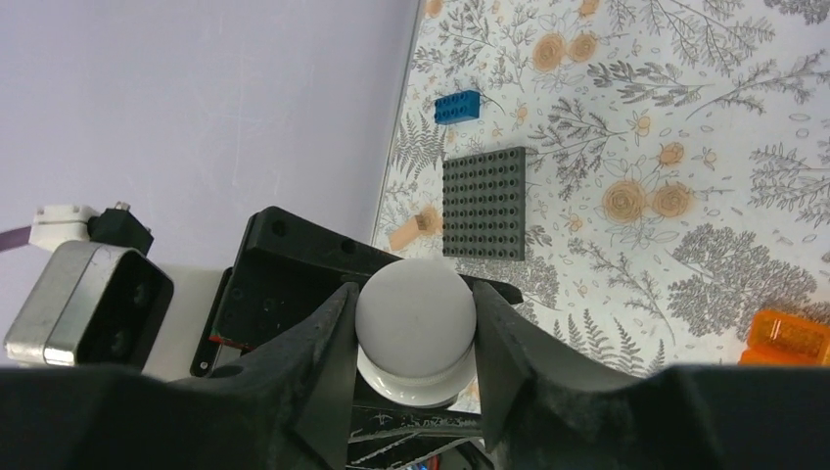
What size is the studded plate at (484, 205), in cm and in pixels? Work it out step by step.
Actual size: about 12.7 cm
Opposite edges: (484, 153), (484, 258)
Size in pixels = 258 - 153 = 105 px
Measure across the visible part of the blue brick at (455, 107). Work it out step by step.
Actual size: about 6.3 cm
Opposite edges: (434, 112), (480, 103)
Size in pixels = sqrt((480 - 434)^2 + (112 - 103)^2) = 47 px
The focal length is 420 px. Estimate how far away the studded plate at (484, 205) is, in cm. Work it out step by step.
Distance = focal length * actual size / size in pixels = 420 * 12.7 / 105 = 50.8 cm
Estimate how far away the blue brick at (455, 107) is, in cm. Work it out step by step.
Distance = focal length * actual size / size in pixels = 420 * 6.3 / 47 = 56.3 cm
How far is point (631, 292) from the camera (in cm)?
38.3
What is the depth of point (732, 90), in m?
0.322
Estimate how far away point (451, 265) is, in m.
0.571
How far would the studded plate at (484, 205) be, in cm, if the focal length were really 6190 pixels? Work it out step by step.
Distance = focal length * actual size / size in pixels = 6190 * 12.7 / 105 = 748.7 cm
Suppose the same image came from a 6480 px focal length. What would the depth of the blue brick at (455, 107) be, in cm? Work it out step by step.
Distance = focal length * actual size / size in pixels = 6480 * 6.3 / 47 = 868.6 cm
